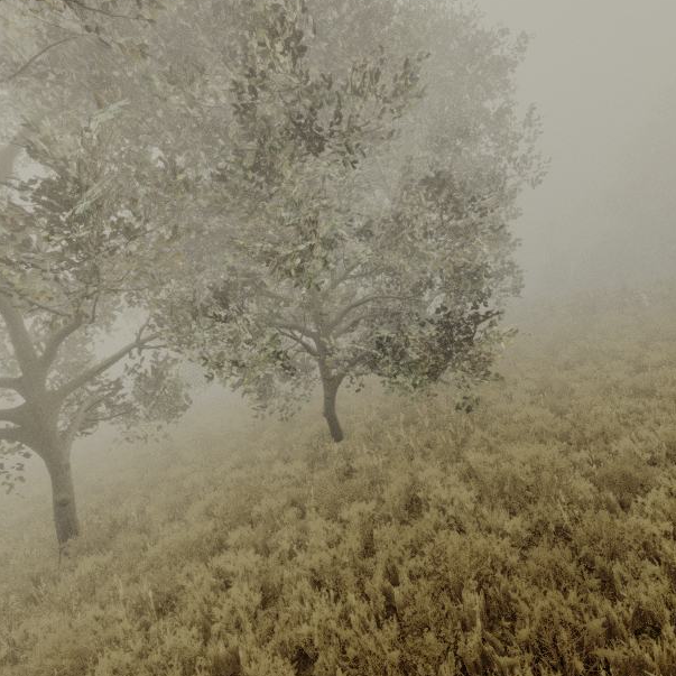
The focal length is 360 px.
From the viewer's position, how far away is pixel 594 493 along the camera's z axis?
16.5 feet

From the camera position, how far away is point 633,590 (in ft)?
11.0

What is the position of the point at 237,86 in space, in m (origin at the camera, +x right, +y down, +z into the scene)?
(-1.33, -3.30, 4.76)

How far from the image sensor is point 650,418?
6.57m

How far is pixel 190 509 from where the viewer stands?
762 cm

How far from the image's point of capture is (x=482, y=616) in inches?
146

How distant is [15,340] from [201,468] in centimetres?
553

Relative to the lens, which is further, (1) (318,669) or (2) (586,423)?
(2) (586,423)

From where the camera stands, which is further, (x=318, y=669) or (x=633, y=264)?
(x=633, y=264)

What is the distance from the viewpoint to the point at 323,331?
394 inches

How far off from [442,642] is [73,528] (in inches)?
291

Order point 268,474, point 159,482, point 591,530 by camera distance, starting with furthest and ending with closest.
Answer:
point 159,482 > point 268,474 > point 591,530

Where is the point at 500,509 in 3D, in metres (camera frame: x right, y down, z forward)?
(2.37, 2.50, 5.20)

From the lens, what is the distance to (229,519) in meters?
6.91

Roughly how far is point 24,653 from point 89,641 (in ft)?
6.21

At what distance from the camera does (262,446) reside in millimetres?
11267

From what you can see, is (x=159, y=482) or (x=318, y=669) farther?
(x=159, y=482)

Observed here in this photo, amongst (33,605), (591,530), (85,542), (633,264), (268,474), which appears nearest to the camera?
(591,530)

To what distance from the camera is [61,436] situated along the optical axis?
7.53 meters

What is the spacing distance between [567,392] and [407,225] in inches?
236

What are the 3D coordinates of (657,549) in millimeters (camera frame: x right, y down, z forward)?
(3397, 2258, 3792)
